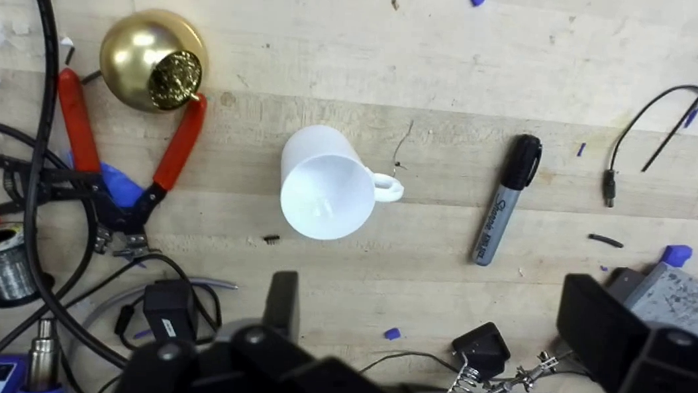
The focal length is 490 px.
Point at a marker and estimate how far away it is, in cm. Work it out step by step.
Position in the image: (502, 201)
Edges: (483, 265), (533, 136)
Span in the image = √((533 − 483)² + (265 − 136)²) = 138 px
Physical span ≈ 13.7 cm
Distance from the camera = focal length × physical span ÷ span in the image = 490 × 13.7 ÷ 138 = 48.6 cm
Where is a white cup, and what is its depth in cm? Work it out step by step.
Position in the image: (324, 193)
Edges: (293, 229), (356, 154)
Span in the image = √((356 − 293)² + (229 − 154)²) = 98 px
Physical span ≈ 7.6 cm
Distance from the camera = focal length × physical span ÷ span in the image = 490 × 7.6 ÷ 98 = 38.0 cm
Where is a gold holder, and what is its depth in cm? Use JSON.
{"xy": [142, 60], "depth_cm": 31.6}
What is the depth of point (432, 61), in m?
0.411
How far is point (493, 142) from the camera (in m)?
0.457
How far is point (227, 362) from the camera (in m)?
0.112
